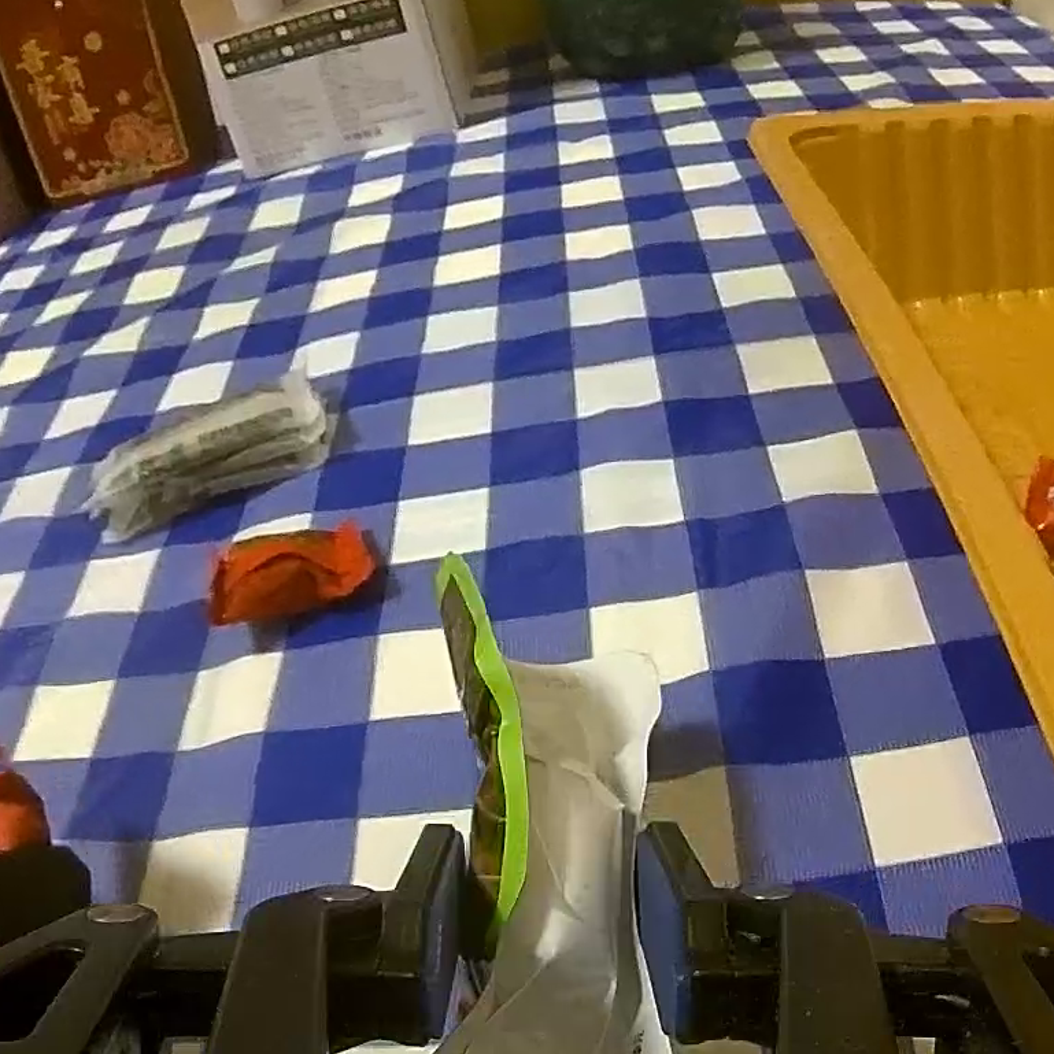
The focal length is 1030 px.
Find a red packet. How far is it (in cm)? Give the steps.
Location: (295, 572)
Edge pixels: (210, 589), (374, 559)
Size in the image = √((374 - 210)² + (589 - 559)²) = 167 px
Real size ≈ 4.7 cm
Distance = focal length · real size / size in the image = 1030 · 4.7 / 167 = 29.0 cm
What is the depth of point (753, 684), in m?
0.235
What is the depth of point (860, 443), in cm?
29.0
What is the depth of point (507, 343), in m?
0.363
